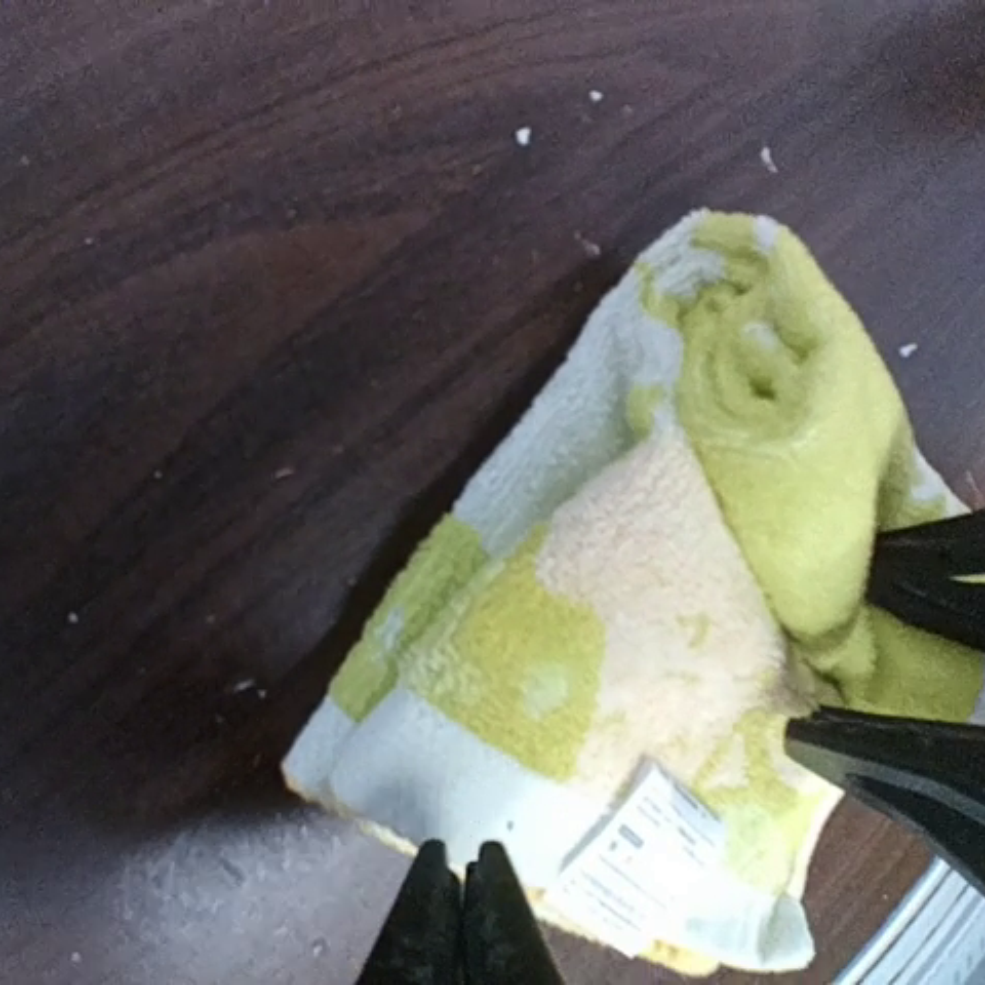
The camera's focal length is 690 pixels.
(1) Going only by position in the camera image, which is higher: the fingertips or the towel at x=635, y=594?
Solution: The towel at x=635, y=594
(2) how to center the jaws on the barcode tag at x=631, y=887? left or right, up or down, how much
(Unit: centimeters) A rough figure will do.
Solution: Right: 3 cm, then down: 3 cm
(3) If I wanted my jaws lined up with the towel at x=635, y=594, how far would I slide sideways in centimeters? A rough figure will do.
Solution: Right: 3 cm
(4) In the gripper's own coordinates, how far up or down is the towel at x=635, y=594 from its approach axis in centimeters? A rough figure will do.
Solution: Up: 3 cm
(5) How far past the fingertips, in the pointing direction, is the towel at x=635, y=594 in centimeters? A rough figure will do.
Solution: Approx. 3 cm
